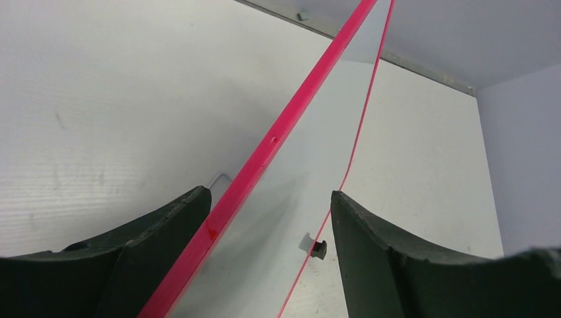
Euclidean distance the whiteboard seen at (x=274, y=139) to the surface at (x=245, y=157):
23.6 centimetres
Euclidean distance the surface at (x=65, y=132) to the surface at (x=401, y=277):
29.3 centimetres
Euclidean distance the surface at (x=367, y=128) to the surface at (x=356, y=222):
42.4 centimetres
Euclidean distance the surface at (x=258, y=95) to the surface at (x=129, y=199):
20.0 centimetres
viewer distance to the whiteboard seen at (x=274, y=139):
11.7 centimetres
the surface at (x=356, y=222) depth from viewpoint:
9.7 centimetres
